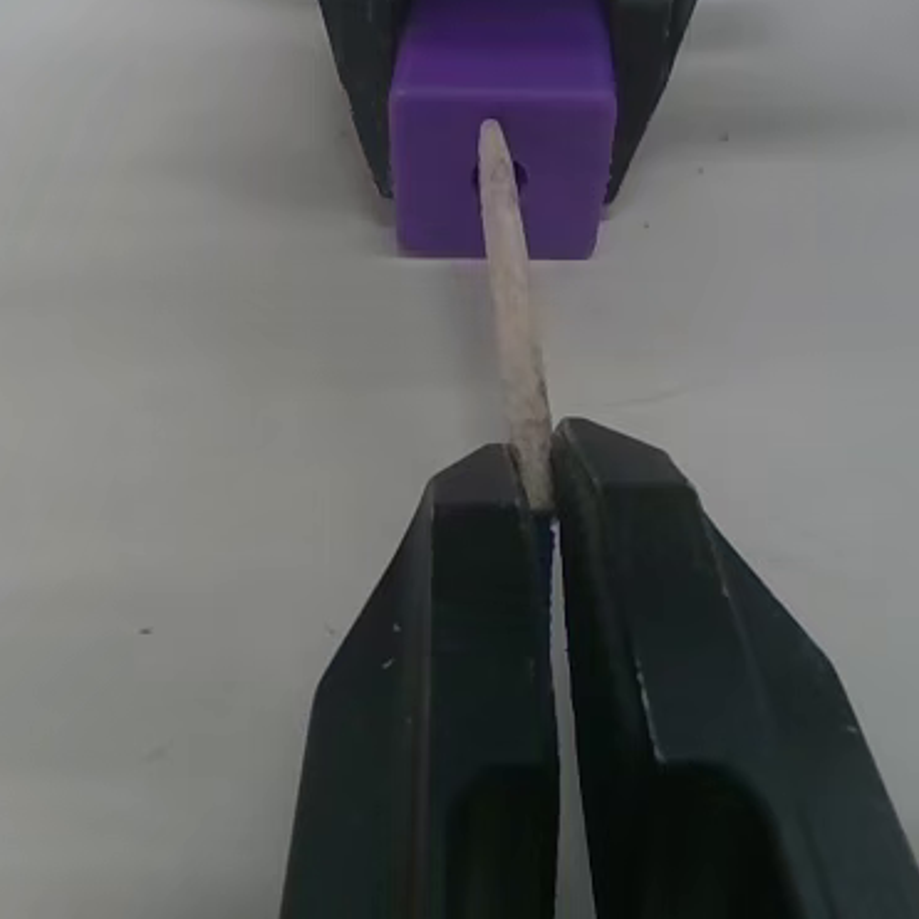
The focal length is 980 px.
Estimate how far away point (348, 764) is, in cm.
6.2
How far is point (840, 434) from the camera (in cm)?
12.2
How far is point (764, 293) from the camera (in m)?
0.137
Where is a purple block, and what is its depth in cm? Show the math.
Location: (513, 50)
Edge pixels: (389, 116), (612, 120)
Apparent span = √((612 - 389)² + (120 - 116)²) = 223 px
Physical span ≈ 2.9 cm
Depth = focal length · physical span / apparent span = 980 · 2.9 / 223 = 12.7 cm
